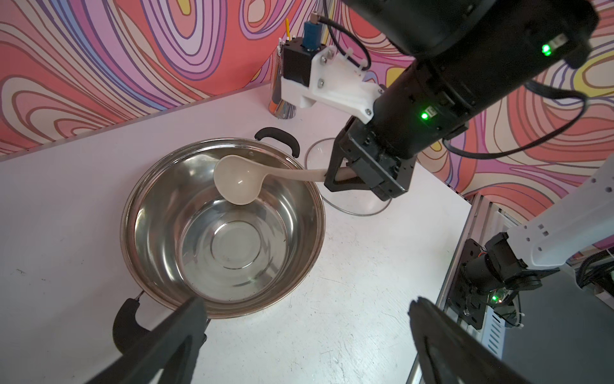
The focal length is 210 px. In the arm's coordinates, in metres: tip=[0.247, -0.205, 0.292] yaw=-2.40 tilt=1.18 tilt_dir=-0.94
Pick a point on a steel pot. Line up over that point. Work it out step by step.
Steel pot: at (235, 255)
Going straight down, the gripper lands at: (259, 358)
Error right in the picture ≈ -0.060 m
Error up in the picture ≈ 0.137 m
Picture right, in the arm's axes = (cos(yaw), sin(yaw)) = (cos(-2.40), sin(-2.40)) = (-0.737, -0.675)
Picture up, in the arm's axes = (-sin(yaw), cos(yaw)) = (0.675, -0.737)
Move = error right × picture right + error up × picture up = -0.060 × (-0.737, -0.675) + 0.137 × (0.675, -0.737) = (0.137, -0.060) m
New position = tip + move = (0.247, -0.205) + (0.137, -0.060) = (0.384, -0.265) m
Length of the move = √(0.137² + (-0.060)²) = 0.150 m
Lined up to begin with (within 0.02 m)? 0.150 ≥ 0.02, so no
